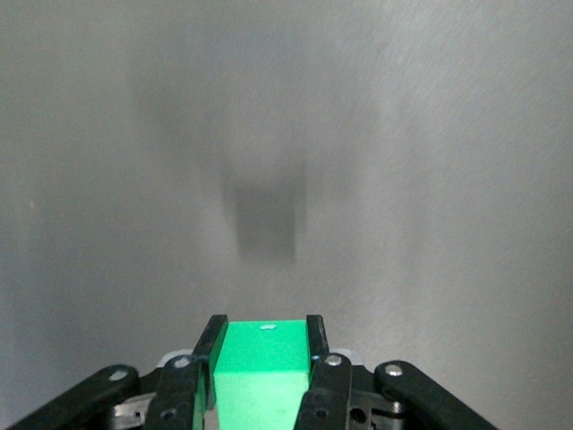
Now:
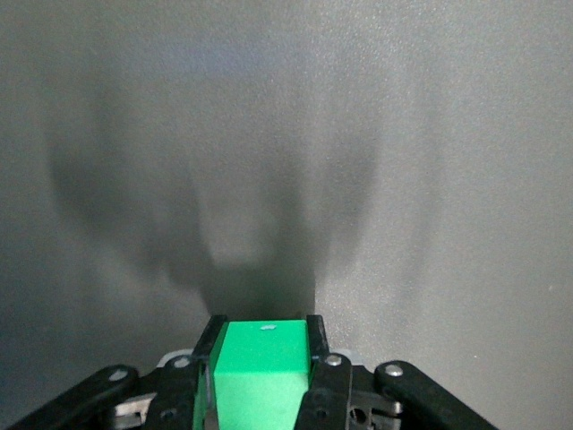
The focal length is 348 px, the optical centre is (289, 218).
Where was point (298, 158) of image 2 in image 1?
hidden
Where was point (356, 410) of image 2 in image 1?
on the gripper
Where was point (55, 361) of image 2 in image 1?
out of view
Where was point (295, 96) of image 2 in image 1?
hidden
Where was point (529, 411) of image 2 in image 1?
out of view
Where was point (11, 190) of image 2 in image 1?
hidden
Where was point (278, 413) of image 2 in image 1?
moved
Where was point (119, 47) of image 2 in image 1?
[175, 315]
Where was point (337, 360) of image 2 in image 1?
on the gripper
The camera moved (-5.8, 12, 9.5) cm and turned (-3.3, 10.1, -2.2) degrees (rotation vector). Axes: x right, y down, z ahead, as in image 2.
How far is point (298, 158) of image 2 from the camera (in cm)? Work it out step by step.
Match in image 1: hidden, so can't triangulate
Depth by eye ~ 15.1 cm
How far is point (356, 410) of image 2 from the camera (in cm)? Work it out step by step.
Match in image 1: it moves with the camera, so can't triangulate
Depth by eye ~ 10.7 cm
